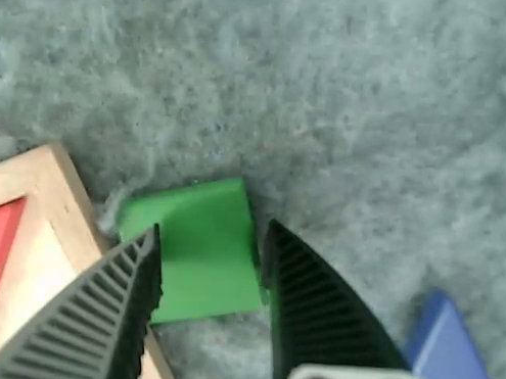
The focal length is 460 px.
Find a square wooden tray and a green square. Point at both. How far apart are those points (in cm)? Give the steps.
Square wooden tray: pixel (72, 197), depth ≈ 11.6 cm
Green square: pixel (193, 248), depth ≈ 12.1 cm
Offset across the image ≈ 3.3 cm
Depth offset = 12.1 - 11.6 = 0.5 cm
Total distance = sqrt(offset across the image^2 + depth offset^2) = sqrt(3.3^2 + 0.5^2) = 3.3 cm
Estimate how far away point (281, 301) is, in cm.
9.5
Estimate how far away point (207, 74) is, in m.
0.117
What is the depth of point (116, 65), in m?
0.117
